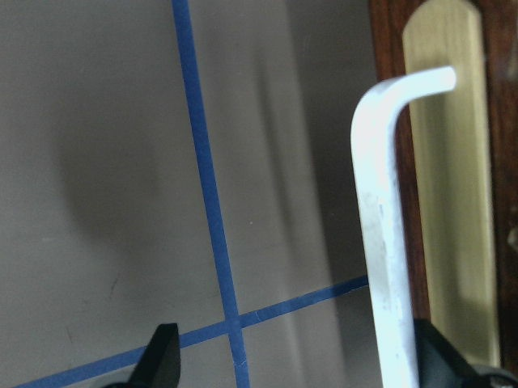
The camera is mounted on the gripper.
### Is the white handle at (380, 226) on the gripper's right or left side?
Right

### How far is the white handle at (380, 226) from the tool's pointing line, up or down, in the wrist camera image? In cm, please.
Up 5.1cm

